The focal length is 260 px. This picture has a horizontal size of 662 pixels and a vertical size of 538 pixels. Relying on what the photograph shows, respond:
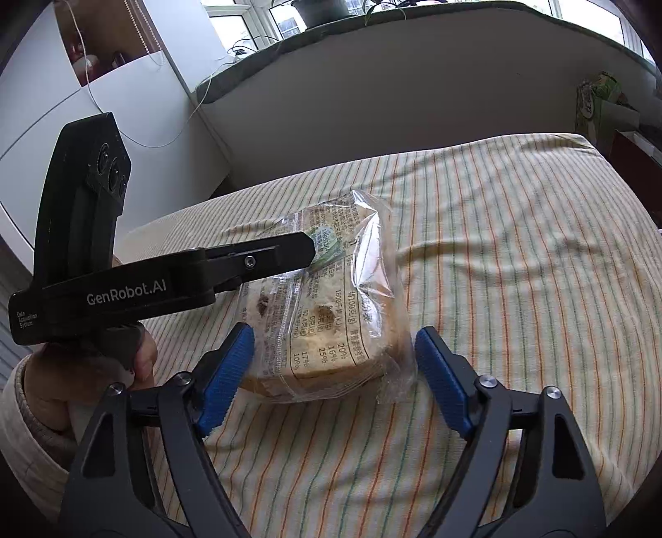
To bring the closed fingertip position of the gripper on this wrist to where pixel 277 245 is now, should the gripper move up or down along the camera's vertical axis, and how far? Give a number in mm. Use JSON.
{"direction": "up", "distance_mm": 44}

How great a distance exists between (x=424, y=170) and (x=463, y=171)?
0.034 metres

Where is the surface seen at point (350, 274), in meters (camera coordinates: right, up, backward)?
(0.008, -0.006, -0.116)

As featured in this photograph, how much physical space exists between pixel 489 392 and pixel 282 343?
8.5 cm

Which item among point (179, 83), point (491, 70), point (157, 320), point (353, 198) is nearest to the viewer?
point (353, 198)

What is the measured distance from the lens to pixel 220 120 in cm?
62.9

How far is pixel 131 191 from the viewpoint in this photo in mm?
450

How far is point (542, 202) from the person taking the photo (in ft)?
0.438

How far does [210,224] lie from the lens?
274 millimetres

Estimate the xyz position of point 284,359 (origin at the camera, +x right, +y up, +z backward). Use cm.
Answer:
(-2.0, -4.1, -10.2)

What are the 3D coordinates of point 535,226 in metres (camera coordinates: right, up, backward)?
(0.134, 0.023, -0.127)

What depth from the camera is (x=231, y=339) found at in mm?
94

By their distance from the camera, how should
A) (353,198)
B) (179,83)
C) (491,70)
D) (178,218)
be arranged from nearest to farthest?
(353,198) → (178,218) → (491,70) → (179,83)

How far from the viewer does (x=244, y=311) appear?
0.420 ft

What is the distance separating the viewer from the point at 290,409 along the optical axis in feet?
0.370

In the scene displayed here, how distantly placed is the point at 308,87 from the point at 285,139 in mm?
175

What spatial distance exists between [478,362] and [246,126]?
2.505ft

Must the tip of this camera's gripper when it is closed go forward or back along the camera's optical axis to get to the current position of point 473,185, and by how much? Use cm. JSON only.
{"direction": "forward", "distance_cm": 4.1}

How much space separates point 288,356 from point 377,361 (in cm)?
3.8

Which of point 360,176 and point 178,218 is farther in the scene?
point 178,218

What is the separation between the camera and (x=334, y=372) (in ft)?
0.303

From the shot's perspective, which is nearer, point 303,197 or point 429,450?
point 429,450

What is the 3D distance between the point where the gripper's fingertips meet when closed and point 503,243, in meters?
0.114

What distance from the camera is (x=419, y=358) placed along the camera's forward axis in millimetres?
103

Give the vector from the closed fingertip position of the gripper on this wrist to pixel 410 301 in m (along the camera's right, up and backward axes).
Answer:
(0.041, 0.015, -0.003)

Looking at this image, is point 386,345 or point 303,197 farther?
point 303,197

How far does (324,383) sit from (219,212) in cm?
25.3
